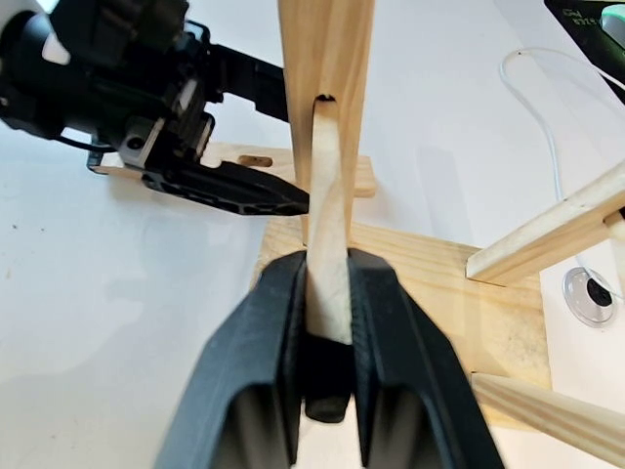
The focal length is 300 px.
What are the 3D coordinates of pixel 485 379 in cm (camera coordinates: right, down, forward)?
(11.2, 8.7, 19.7)

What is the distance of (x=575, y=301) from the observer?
277 mm

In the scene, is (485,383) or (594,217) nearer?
(594,217)

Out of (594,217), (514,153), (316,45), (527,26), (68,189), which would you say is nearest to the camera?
(316,45)

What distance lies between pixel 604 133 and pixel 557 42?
172 millimetres

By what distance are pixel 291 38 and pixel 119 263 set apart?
8.17 inches

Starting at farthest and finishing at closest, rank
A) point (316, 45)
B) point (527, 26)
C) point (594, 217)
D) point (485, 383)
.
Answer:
point (527, 26) > point (485, 383) > point (594, 217) > point (316, 45)

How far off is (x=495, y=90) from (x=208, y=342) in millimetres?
451

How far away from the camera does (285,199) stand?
148mm

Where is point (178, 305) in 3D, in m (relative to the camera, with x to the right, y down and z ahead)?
(-0.106, 0.043, 0.226)

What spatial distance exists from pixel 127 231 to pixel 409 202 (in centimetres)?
25.1

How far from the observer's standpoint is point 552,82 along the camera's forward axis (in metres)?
0.398

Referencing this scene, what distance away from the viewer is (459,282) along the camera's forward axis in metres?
0.235

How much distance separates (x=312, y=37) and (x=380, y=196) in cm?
19.3

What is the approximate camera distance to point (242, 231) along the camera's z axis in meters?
0.255

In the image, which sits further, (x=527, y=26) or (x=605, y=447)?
(x=527, y=26)

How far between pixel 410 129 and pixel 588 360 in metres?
0.275

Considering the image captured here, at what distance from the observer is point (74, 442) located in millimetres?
187

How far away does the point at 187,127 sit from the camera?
0.150m

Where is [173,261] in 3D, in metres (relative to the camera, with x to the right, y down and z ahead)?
(-0.115, 0.010, 0.237)

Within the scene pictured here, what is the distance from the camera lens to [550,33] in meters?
0.445

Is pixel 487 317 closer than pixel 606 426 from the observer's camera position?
No

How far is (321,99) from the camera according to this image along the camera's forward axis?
12.3 centimetres
